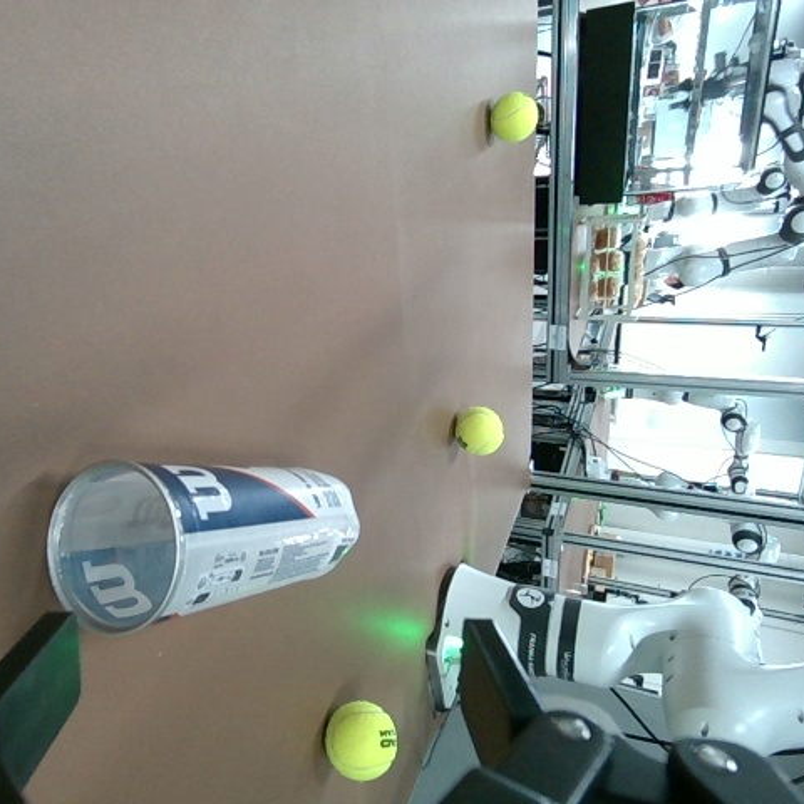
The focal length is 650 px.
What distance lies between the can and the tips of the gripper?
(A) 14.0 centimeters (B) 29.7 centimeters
A

